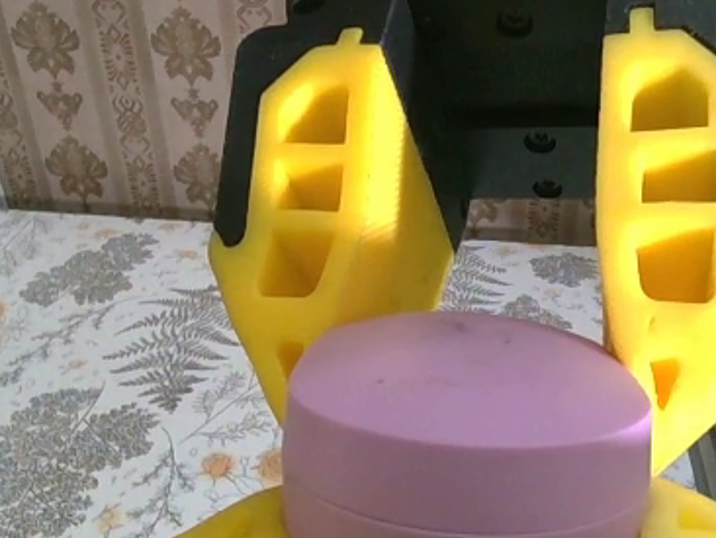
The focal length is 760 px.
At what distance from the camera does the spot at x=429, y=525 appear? 6.5 centimetres.
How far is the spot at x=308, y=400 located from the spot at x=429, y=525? 1.7 centimetres.
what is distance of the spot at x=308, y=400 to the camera 7.5 centimetres.
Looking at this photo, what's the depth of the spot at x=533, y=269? 67.4 centimetres.
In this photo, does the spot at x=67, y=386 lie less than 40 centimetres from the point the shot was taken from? No.
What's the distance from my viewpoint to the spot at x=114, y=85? 78.4 centimetres.
